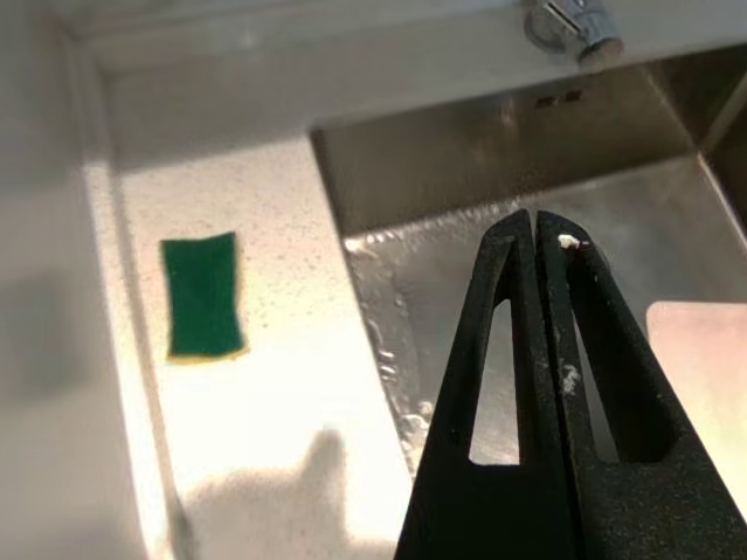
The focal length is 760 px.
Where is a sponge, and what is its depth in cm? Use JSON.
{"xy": [199, 258], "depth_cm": 58.3}
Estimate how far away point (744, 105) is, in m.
0.873
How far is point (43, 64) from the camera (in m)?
0.520
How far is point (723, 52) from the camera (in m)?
0.782
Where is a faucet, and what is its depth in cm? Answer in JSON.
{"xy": [568, 21], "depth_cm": 65.7}
